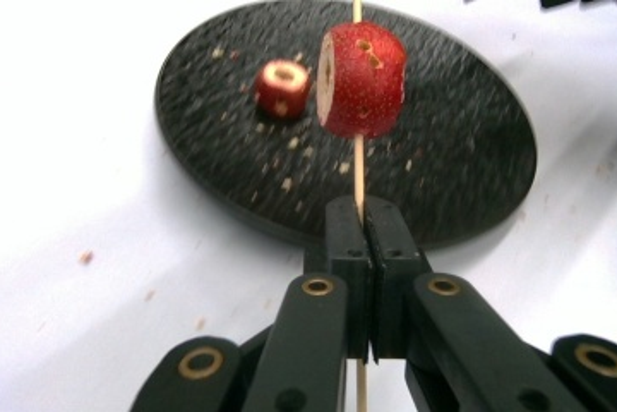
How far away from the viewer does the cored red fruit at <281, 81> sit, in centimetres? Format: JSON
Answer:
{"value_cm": 19.2}
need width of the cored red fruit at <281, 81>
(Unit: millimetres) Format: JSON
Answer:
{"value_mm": 28}
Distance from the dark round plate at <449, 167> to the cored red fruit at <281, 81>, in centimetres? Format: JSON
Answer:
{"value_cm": 9.9}
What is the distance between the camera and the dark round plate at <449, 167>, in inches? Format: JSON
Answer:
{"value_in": 7.8}
